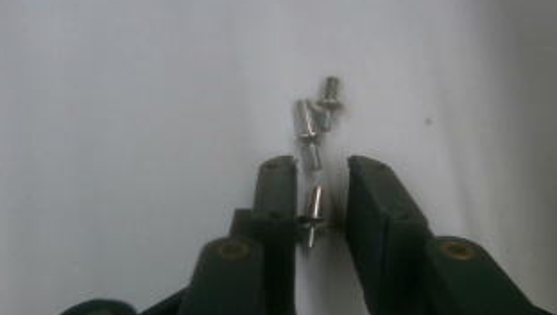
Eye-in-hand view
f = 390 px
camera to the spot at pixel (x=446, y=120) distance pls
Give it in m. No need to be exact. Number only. 0.11
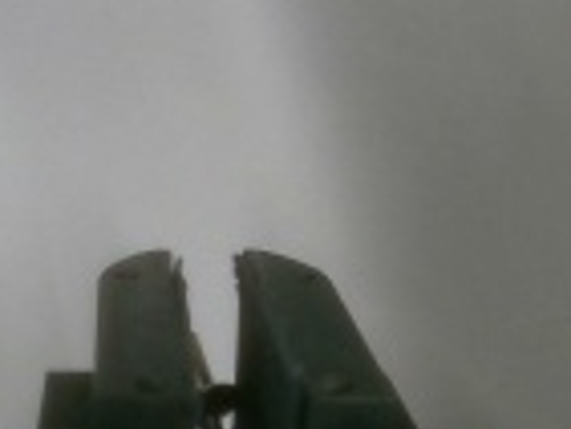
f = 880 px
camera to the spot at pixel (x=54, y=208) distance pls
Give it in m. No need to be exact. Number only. 0.15
